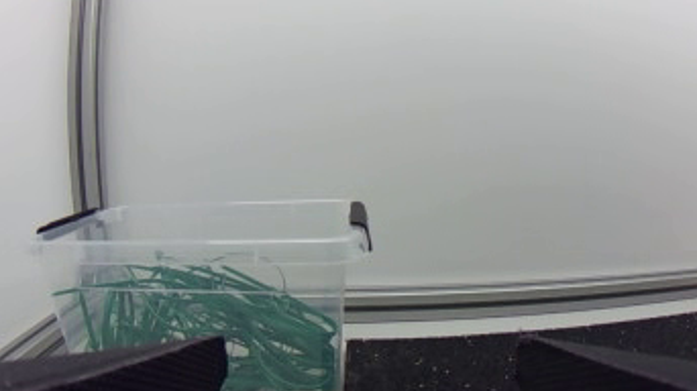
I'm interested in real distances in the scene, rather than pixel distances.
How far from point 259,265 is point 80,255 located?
0.481ft

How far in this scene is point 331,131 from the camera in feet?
2.013

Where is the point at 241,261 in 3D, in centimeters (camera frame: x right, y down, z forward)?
(-7.1, 4.3, 29.9)

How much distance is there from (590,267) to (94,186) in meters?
0.740

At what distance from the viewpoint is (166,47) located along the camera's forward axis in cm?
60.0

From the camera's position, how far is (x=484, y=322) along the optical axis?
576 millimetres

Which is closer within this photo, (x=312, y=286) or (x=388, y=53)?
(x=312, y=286)

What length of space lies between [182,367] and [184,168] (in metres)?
0.581

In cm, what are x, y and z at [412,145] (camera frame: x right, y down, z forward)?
(8.6, -6.7, 61.4)

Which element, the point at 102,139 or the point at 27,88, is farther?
the point at 102,139

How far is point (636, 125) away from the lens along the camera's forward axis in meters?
0.599

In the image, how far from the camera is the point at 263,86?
0.606 metres

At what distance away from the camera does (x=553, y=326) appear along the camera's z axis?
1.799 feet

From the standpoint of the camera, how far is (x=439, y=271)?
637mm

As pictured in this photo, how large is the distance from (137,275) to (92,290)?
0.166ft

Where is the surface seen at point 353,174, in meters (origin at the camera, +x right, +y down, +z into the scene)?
(0.007, -0.029, 0.621)

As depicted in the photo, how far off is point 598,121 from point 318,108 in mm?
403

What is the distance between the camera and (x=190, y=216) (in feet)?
1.574

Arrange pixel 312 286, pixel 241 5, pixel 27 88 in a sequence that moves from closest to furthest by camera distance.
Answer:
pixel 312 286
pixel 27 88
pixel 241 5

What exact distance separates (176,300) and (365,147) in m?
0.363

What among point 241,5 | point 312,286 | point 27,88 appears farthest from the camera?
point 241,5

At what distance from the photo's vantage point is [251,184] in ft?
2.052

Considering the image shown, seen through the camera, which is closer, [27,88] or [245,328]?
[245,328]
